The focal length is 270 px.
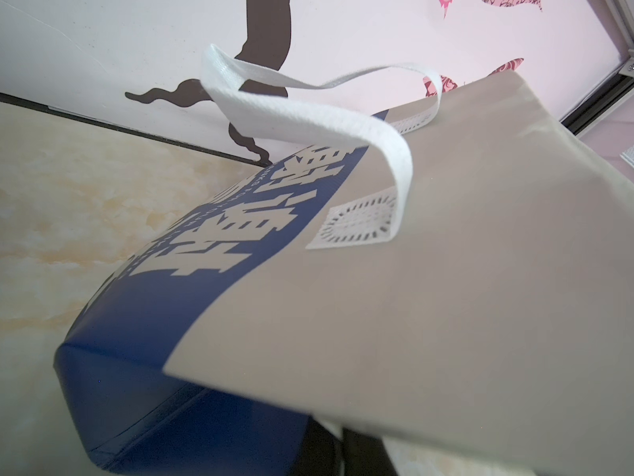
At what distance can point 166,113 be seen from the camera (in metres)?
0.353

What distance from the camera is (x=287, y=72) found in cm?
34.9

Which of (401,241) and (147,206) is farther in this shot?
(147,206)

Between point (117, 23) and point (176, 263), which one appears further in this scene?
point (117, 23)

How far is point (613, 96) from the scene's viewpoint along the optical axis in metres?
0.458

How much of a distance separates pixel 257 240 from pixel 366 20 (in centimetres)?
35.3

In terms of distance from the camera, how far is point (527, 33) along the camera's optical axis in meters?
0.368

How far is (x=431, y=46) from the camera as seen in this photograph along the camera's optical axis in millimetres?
359

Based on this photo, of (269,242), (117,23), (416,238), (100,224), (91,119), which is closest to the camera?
(416,238)

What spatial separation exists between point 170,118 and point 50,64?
0.363 feet

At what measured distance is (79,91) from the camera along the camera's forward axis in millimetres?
316

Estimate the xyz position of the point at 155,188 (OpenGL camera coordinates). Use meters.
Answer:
(-0.171, 0.050, -0.297)

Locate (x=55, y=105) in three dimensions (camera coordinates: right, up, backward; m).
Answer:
(-0.295, 0.141, -0.320)

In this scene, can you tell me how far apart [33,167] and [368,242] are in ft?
1.075

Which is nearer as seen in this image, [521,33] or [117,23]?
[117,23]

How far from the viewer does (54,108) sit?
0.321 metres

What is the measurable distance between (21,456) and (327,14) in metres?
0.430

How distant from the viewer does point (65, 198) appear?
25.1 centimetres

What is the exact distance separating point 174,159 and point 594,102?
756mm

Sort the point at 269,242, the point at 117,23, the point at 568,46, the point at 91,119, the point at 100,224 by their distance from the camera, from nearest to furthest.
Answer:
the point at 269,242 → the point at 100,224 → the point at 117,23 → the point at 91,119 → the point at 568,46

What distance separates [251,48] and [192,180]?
164 mm

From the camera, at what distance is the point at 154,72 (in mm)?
318

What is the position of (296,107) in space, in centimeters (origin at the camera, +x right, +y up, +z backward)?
(-0.5, 3.1, -6.6)
